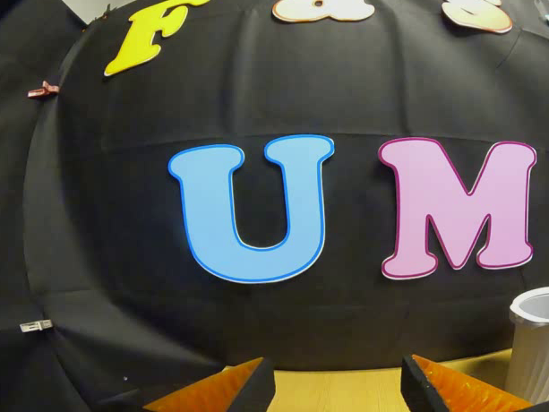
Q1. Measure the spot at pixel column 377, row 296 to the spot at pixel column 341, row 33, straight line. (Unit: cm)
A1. Approximately 59.3 centimetres

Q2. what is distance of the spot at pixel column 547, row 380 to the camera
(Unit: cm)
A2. Approximately 21.1 centimetres

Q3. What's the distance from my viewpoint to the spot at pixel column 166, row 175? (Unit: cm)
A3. Approximately 53.1 centimetres

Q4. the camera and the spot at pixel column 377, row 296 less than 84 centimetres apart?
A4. Yes

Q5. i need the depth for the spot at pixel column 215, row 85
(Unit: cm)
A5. Approximately 49.7 centimetres

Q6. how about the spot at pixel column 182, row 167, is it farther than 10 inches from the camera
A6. Yes

